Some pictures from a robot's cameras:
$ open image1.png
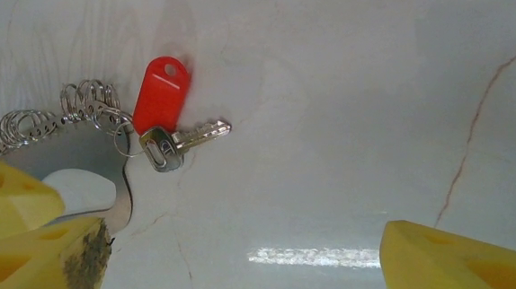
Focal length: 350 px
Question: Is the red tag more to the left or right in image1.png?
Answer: left

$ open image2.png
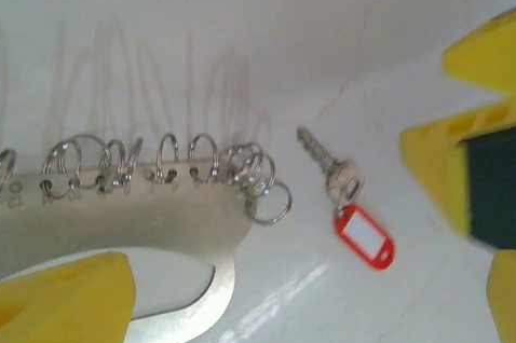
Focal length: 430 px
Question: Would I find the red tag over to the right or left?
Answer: right

